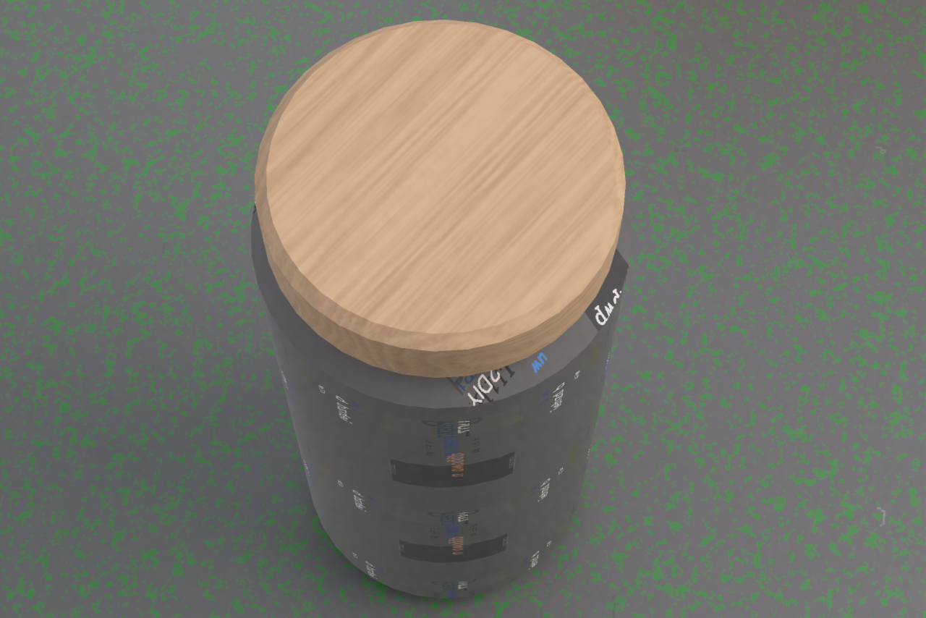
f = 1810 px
Input: Pixel 820,424 is how far from the camera?
Output: 0.419 metres
Input: I need to know which of pixel 432,547 and pixel 539,80 is farther from the camera.
Output: Pixel 432,547
Input: I need to know if the jar at 442,295 is closer than 0.4 metres to the camera.
Output: Yes
Input: i need the depth for pixel 514,268
Output: 0.272 metres
